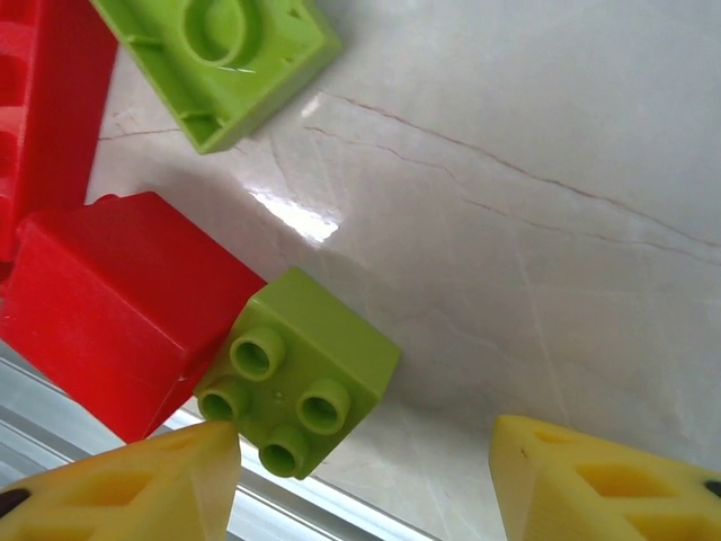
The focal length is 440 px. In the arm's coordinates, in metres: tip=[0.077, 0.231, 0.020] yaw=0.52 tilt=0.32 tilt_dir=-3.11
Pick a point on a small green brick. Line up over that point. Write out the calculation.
Small green brick: pixel (299, 366)
Spot straight below the gripper: (378, 401)
Gap right in the image ≈ -0.012 m
Gap up in the image ≈ 0.018 m
Image right, in the arm's axes = (cos(yaw), sin(yaw)) = (cos(0.52), sin(0.52)) = (0.868, 0.497)
Image up, in the arm's axes = (-sin(yaw), cos(yaw)) = (-0.497, 0.868)
Move = gap right × image right + gap up × image up = -0.012 × (0.868, 0.497) + 0.018 × (-0.497, 0.868) = (-0.019, 0.010) m
Goal = tip + move = (0.077, 0.231) + (-0.019, 0.010) = (0.058, 0.241) m
Distance to move = √((-0.019)² + 0.010²) = 0.021 m
Lined up before the move (within 0.02 m)? 0.021 ≥ 0.02, so no
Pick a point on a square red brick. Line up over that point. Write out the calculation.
Square red brick: pixel (113, 304)
Spot straight below the gripper: (378, 401)
Gap right in the image ≈ -0.041 m
Gap up in the image ≈ 0.033 m
Image right, in the arm's axes = (cos(yaw), sin(yaw)) = (cos(0.52), sin(0.52)) = (0.868, 0.497)
Image up, in the arm's axes = (-sin(yaw), cos(yaw)) = (-0.497, 0.868)
Move = gap right × image right + gap up × image up = -0.041 × (0.868, 0.497) + 0.033 × (-0.497, 0.868) = (-0.052, 0.008) m
Goal = tip + move = (0.077, 0.231) + (-0.052, 0.008) = (0.025, 0.239) m
Distance to move = √((-0.052)² + 0.008²) = 0.053 m
Lined up before the move (within 0.02 m)? 0.053 ≥ 0.02, so no
